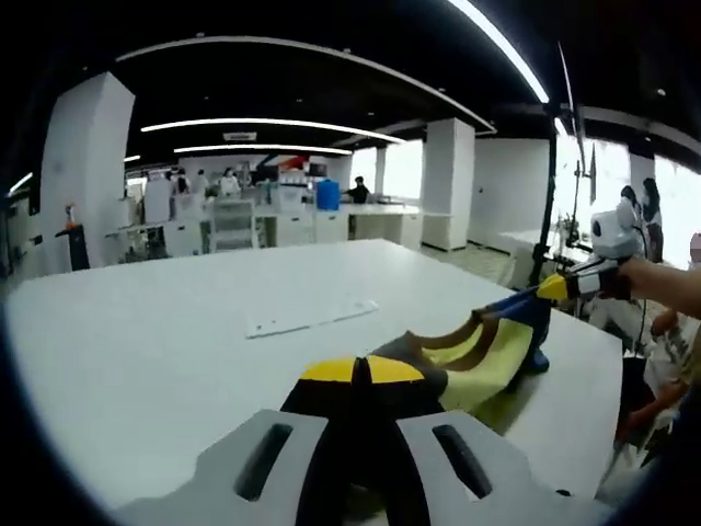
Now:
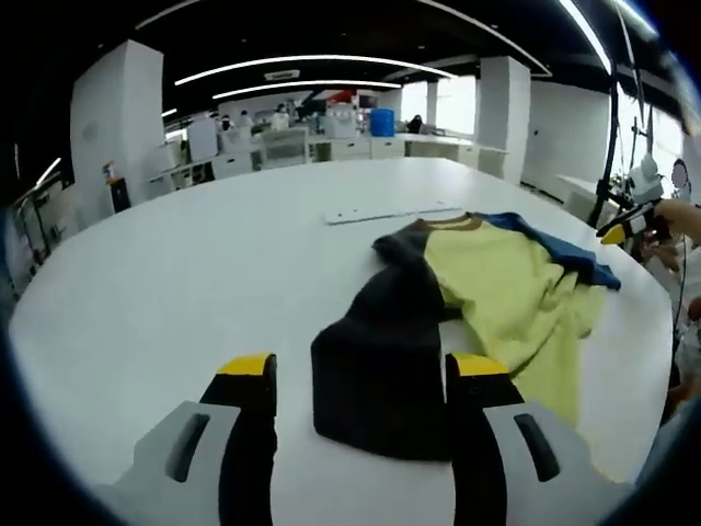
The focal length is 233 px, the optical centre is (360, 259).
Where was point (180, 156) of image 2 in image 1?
[135, 213]
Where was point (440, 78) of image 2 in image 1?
[389, 143]
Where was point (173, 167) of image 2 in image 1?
[128, 225]
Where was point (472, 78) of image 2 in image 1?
[419, 142]
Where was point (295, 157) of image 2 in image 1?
[241, 230]
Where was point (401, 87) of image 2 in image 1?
[351, 153]
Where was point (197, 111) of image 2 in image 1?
[158, 162]
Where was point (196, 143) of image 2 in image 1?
[151, 203]
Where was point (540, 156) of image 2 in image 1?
[485, 213]
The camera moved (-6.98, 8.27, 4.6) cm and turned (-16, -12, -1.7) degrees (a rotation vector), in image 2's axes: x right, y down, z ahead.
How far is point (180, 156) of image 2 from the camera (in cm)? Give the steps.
In image 1: (135, 213)
Lens distortion: too large to triangulate
Estimated depth ≈ 164.9 cm
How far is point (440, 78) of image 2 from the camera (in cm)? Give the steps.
In image 1: (389, 143)
Lens distortion: too large to triangulate
Estimated depth ≈ 412.4 cm
